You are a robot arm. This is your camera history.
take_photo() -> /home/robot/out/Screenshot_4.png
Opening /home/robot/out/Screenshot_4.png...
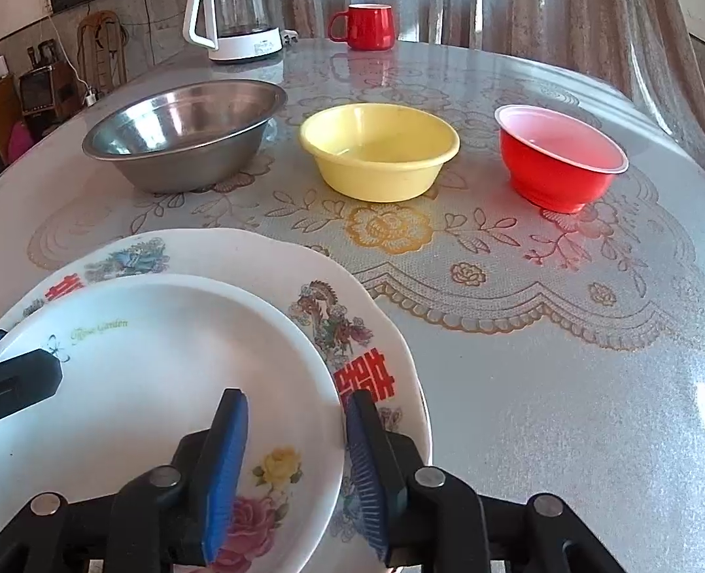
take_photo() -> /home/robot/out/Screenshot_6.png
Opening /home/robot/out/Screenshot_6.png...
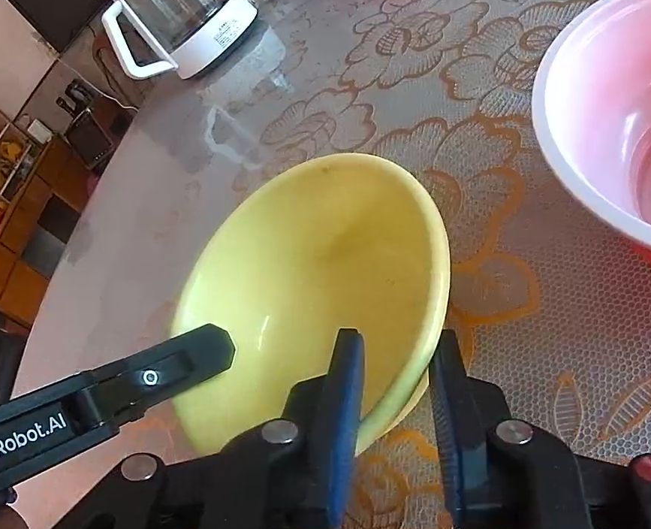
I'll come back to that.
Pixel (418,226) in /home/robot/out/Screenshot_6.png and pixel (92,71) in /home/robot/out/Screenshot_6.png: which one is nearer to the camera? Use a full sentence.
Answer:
Comparing pixel (418,226) in /home/robot/out/Screenshot_6.png with pixel (92,71) in /home/robot/out/Screenshot_6.png, the nearer to the camera is pixel (418,226) in /home/robot/out/Screenshot_6.png.
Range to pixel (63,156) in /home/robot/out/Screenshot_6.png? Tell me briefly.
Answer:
Pixel (63,156) in /home/robot/out/Screenshot_6.png sits 2582 mm from the camera.
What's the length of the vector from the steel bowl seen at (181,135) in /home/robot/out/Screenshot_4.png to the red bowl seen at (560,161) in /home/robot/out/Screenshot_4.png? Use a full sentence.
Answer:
As the crow flies, the steel bowl seen at (181,135) in /home/robot/out/Screenshot_4.png to the red bowl seen at (560,161) in /home/robot/out/Screenshot_4.png is 323 mm.
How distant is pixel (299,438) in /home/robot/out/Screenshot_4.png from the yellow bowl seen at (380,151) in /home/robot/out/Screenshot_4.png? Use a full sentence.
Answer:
The yellow bowl seen at (380,151) in /home/robot/out/Screenshot_4.png and pixel (299,438) in /home/robot/out/Screenshot_4.png are 260 mm apart.
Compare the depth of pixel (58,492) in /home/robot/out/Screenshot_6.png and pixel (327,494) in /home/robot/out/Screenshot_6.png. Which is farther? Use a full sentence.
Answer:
Comparing how far pixel (58,492) in /home/robot/out/Screenshot_6.png and pixel (327,494) in /home/robot/out/Screenshot_6.png are from the camera, the farther is pixel (58,492) in /home/robot/out/Screenshot_6.png.
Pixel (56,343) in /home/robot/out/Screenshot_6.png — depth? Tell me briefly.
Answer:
Pixel (56,343) in /home/robot/out/Screenshot_6.png is at a depth of 395 mm.
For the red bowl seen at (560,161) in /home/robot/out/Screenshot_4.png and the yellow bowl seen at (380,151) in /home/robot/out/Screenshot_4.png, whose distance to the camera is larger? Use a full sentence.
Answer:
Of the red bowl seen at (560,161) in /home/robot/out/Screenshot_4.png and the yellow bowl seen at (380,151) in /home/robot/out/Screenshot_4.png, the more distant from the viewpoint is the yellow bowl.
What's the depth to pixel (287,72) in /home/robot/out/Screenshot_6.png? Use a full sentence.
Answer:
The distance between the lens and pixel (287,72) in /home/robot/out/Screenshot_6.png is 370 mm.
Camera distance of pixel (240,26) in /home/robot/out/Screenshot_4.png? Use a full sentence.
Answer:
The z-distance from the camera to pixel (240,26) in /home/robot/out/Screenshot_4.png is 563 mm.
